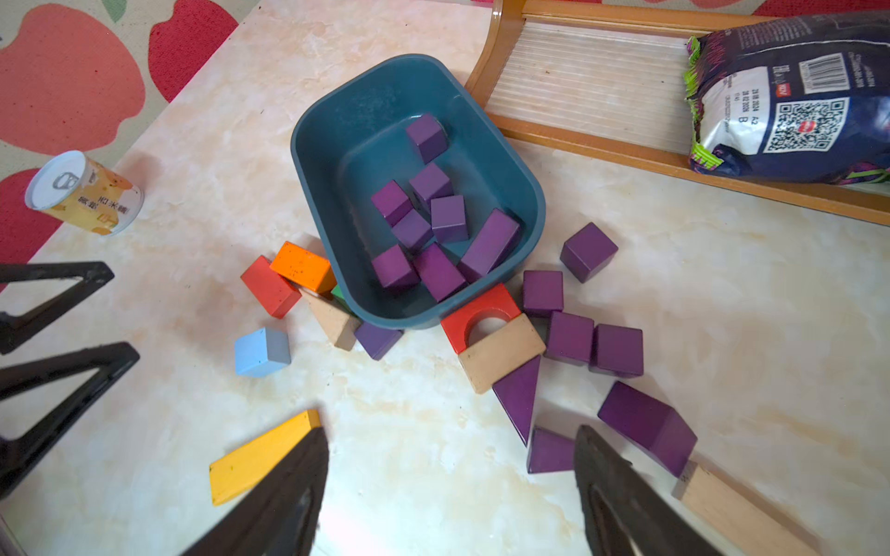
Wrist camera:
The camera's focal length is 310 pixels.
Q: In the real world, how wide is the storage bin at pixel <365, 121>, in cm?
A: approximately 16.5cm
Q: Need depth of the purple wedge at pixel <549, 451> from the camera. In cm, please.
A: approximately 20.1cm
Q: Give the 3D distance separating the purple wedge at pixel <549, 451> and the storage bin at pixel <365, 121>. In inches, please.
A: approximately 13.3in
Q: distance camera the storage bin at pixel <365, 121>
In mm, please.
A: approximately 346mm
